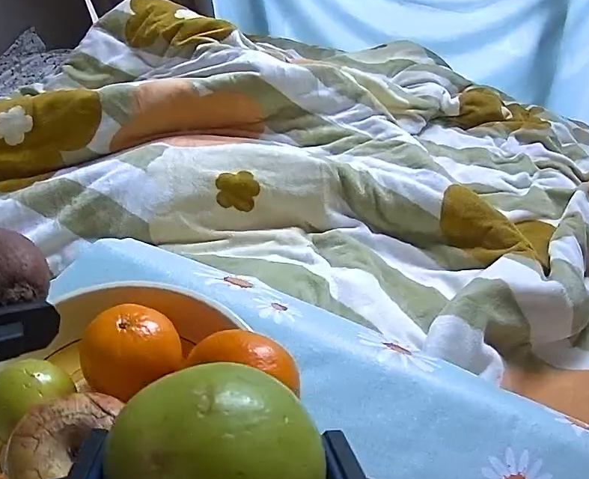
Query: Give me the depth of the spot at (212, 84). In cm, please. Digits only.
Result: 76.7
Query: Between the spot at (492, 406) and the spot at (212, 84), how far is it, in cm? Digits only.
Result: 68.1
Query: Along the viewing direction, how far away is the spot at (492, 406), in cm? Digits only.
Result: 26.1
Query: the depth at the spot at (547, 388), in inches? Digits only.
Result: 17.2
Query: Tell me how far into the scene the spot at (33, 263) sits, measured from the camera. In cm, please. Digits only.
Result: 15.6
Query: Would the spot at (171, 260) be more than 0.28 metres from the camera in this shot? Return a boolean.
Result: True
